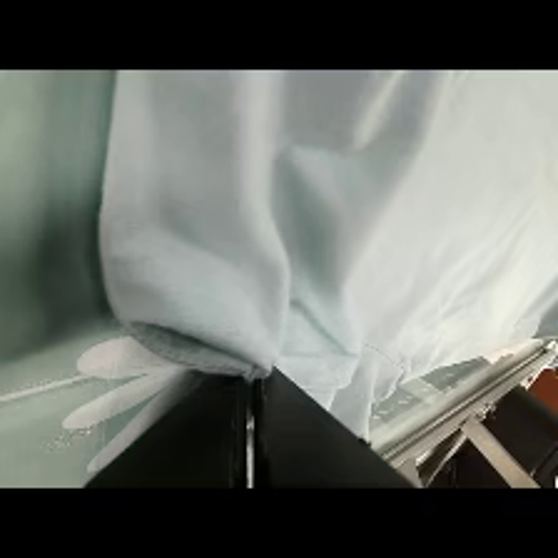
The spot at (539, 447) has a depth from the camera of 615 mm.
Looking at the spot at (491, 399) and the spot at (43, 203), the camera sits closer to the spot at (43, 203).
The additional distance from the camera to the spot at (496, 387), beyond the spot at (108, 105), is 499 mm.
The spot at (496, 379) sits 606 mm from the camera.
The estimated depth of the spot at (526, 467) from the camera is 601 mm.
